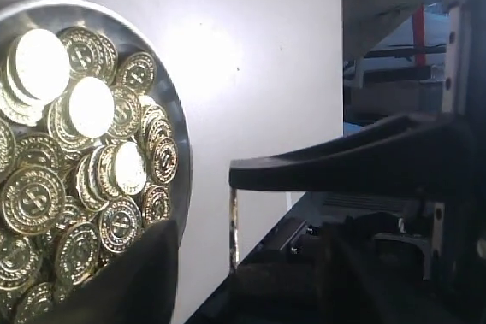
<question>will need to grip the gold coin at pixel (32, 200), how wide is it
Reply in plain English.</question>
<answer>From the image, the width of the gold coin at pixel (32, 200) is estimated at 1.3 inches.</answer>
